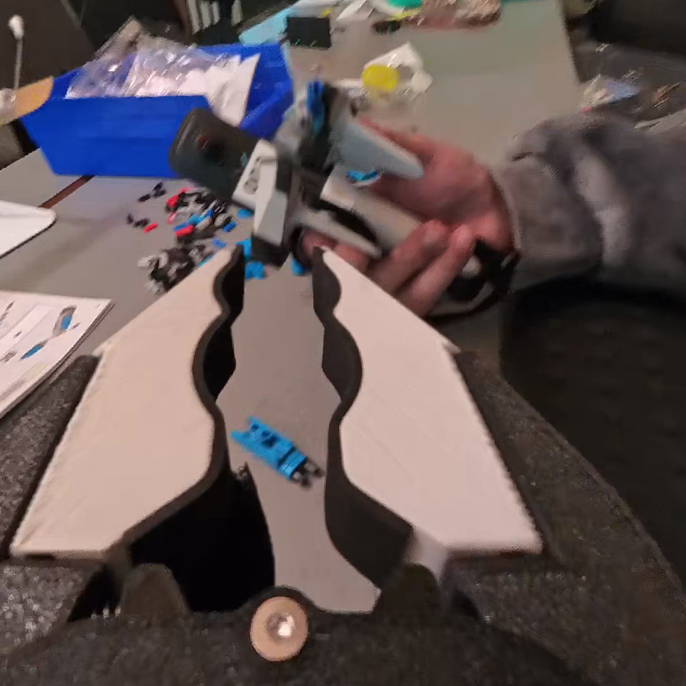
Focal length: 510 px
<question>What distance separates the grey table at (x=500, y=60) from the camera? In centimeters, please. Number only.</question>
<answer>83.1</answer>
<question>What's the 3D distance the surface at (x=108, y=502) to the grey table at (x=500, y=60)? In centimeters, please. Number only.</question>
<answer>95.1</answer>
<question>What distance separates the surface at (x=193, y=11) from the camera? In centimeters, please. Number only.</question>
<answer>386.0</answer>
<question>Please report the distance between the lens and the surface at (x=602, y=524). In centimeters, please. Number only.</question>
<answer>7.3</answer>
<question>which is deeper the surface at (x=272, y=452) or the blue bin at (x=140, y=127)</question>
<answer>blue bin at (x=140, y=127)</answer>
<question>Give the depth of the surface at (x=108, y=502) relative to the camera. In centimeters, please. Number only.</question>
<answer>6.7</answer>
